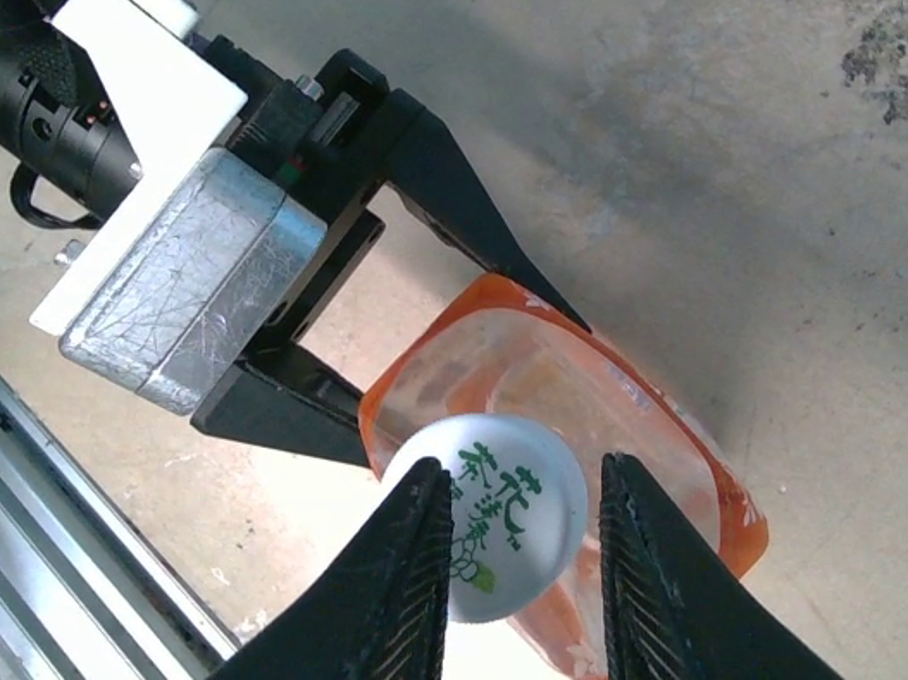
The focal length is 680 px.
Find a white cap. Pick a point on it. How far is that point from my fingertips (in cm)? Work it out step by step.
Where the fingertips would meet: at (529, 493), depth ≈ 9.6 cm
White cap: at (521, 489), depth ≈ 11.0 cm
Forward = object depth - fingertip depth = 11.0 - 9.6 = 1.4 cm
Right of the fingertips ≈ -0.1 cm
Down from the fingertips ≈ 0.4 cm
Total distance = √(forward² + right² + down²) = √(1.4² + (-0.1)² + 0.4²) = 1.5 cm
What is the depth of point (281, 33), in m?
0.37
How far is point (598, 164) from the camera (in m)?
0.32
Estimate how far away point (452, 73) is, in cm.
34.4
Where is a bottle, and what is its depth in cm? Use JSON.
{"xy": [502, 352], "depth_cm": 17.8}
